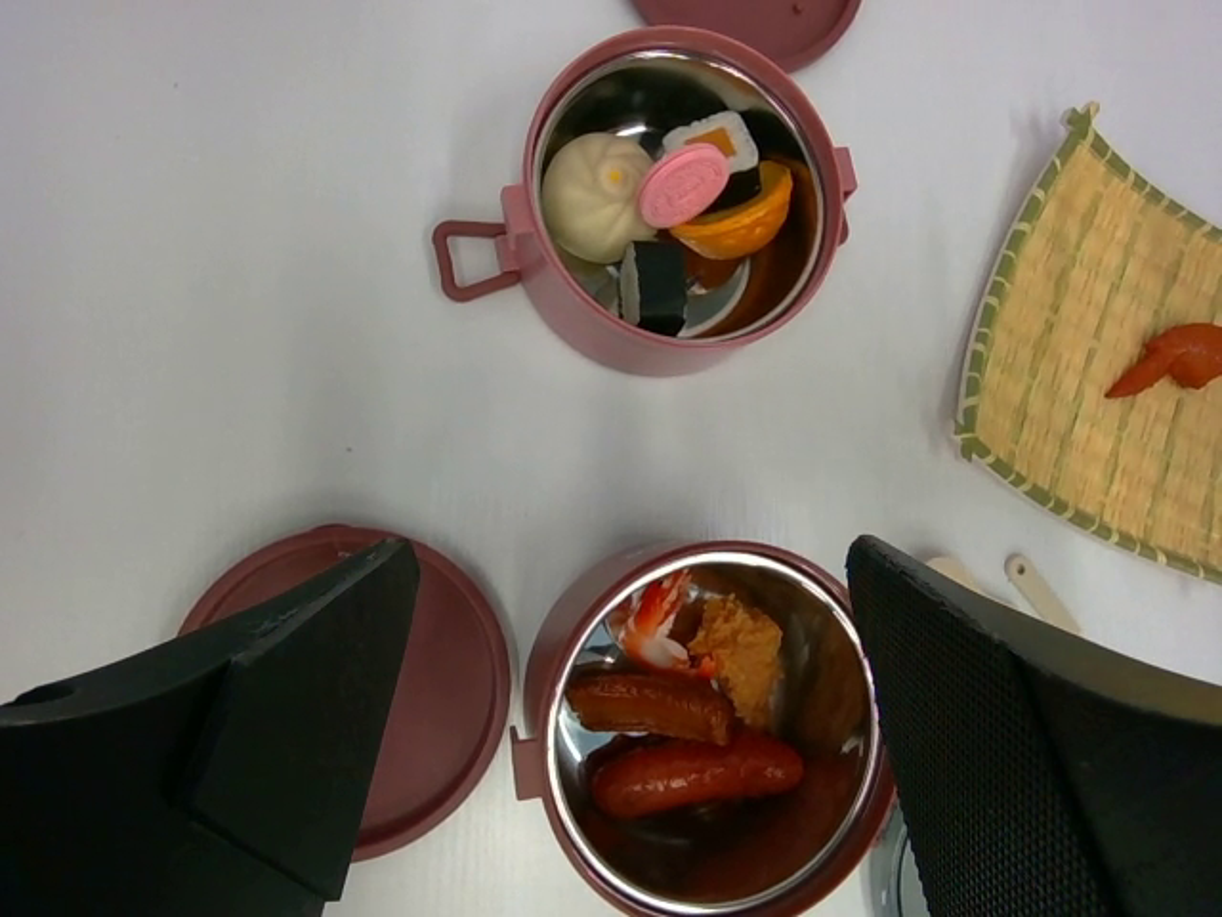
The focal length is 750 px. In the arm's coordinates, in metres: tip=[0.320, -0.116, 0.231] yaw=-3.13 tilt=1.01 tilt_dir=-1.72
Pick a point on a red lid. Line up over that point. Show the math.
Red lid: at (451, 696)
Where the gripper would land: (523, 554)
Gap right in the picture: about -0.033 m
Gap up in the picture: about -0.065 m
Picture right, in the arm's axes = (cos(yaw), sin(yaw)) = (cos(-3.13), sin(-3.13)) = (-1.000, -0.012)
Picture up, in the arm's axes = (-sin(yaw), cos(yaw)) = (0.012, -1.000)
Move = gap right * picture right + gap up * picture up = -0.033 * (-1.000, -0.012) + (-0.065) * (0.012, -1.000) = (0.032, 0.065) m
Target = tip + move = (0.320, -0.116) + (0.032, 0.065) = (0.352, -0.051) m
Length of the move = sqrt(0.032^2 + 0.065^2) = 0.072 m
Lined up before the move (within 0.02 m)? 0.072 >= 0.02, so no
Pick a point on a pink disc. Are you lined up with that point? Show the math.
Pink disc: at (690, 176)
Where the gripper would land: (523, 554)
Gap right in the picture: about 0.065 m
Gap up in the picture: about 0.164 m
Picture right, in the arm's axes = (cos(yaw), sin(yaw)) = (cos(-3.13), sin(-3.13)) = (-1.000, -0.012)
Picture up, in the arm's axes = (-sin(yaw), cos(yaw)) = (0.012, -1.000)
Move = gap right * picture right + gap up * picture up = 0.065 * (-1.000, -0.012) + 0.164 * (0.012, -1.000) = (-0.063, -0.165) m
Target = tip + move = (0.320, -0.116) + (-0.063, -0.165) = (0.257, -0.281) m
Length of the move = sqrt((-0.063)^2 + (-0.165)^2) = 0.177 m
Lined up (within 0.02 m)? 0.177 >= 0.02, so no
